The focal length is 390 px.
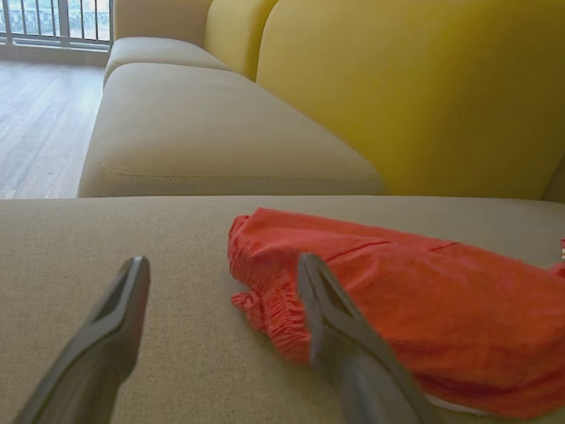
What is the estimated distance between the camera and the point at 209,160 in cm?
65.4

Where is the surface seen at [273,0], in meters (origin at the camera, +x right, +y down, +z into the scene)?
(-0.038, -0.847, 1.526)

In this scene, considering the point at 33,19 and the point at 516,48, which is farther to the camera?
the point at 33,19

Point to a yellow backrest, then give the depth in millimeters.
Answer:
[424,83], 729 millimeters

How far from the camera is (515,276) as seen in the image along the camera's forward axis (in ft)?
0.96

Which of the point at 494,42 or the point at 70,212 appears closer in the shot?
the point at 70,212

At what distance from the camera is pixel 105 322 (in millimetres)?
73

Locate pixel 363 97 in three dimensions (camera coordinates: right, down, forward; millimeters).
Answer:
(176, -254, 883)

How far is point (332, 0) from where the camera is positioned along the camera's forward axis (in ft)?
3.52

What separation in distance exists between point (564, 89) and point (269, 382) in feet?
2.44

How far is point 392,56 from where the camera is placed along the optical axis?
31.77 inches

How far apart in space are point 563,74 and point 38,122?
182.4 cm

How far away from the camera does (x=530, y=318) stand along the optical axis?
26.6 centimetres

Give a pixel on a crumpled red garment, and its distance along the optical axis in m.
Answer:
(449, 320), 0.250 m

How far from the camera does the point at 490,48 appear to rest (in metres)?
0.66

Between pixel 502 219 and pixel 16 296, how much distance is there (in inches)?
21.75

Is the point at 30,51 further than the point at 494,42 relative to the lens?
Yes

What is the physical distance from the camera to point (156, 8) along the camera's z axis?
223.0 cm

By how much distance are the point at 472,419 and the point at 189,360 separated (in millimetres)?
177
